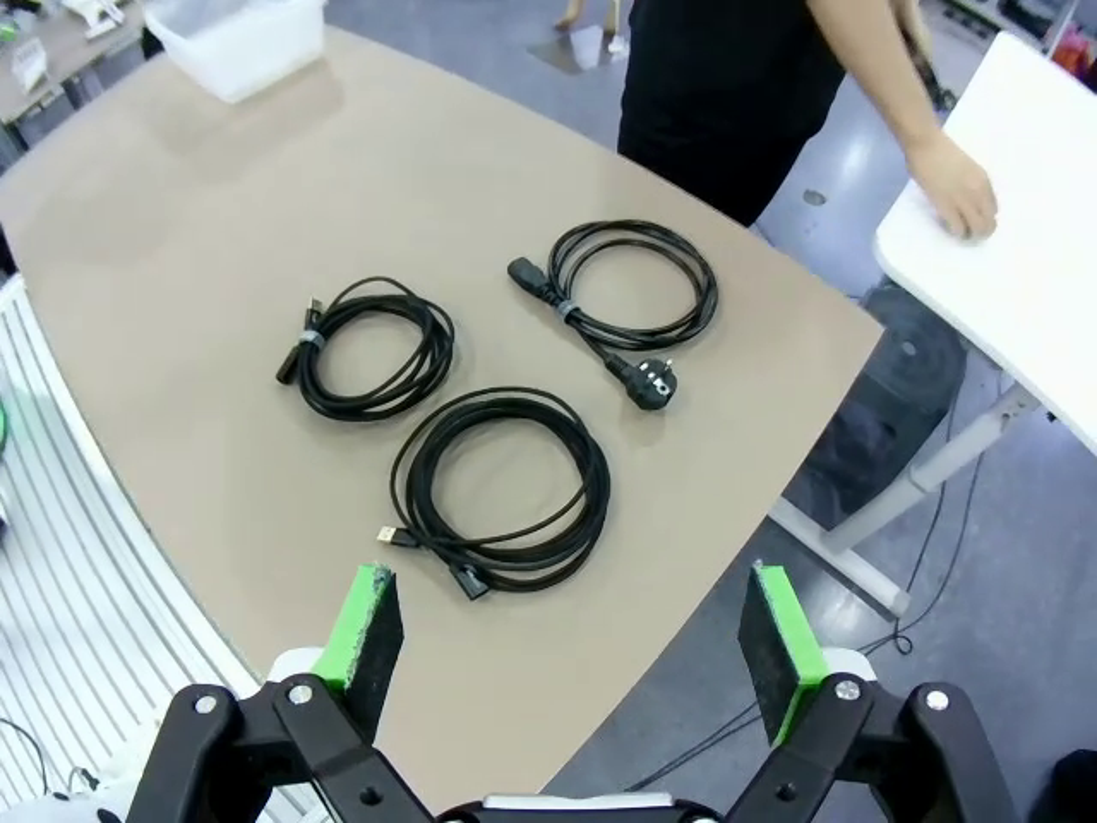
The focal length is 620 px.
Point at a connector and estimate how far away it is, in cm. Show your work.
Position in the image: (648, 381)
Edges: (638, 407), (642, 361)
Size in the image = sqrt((642 - 638)^2 + (407 - 361)^2) = 46 px
Real size: about 3.7 cm
Distance from the camera = focal length * real size / size in the image = 620 * 3.7 / 46 = 49.9 cm
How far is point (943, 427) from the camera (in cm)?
144.9
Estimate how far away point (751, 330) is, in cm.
53.9
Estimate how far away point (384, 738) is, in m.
0.386
